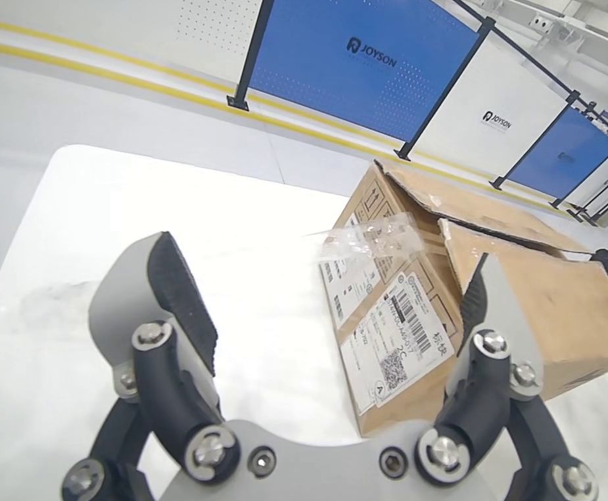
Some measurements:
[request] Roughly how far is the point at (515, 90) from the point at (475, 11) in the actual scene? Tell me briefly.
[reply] roughly 82 centimetres
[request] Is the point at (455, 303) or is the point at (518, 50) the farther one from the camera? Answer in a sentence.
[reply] The point at (518, 50) is the farther one.
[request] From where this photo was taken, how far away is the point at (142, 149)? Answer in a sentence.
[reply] The point at (142, 149) sits about 143 centimetres away.
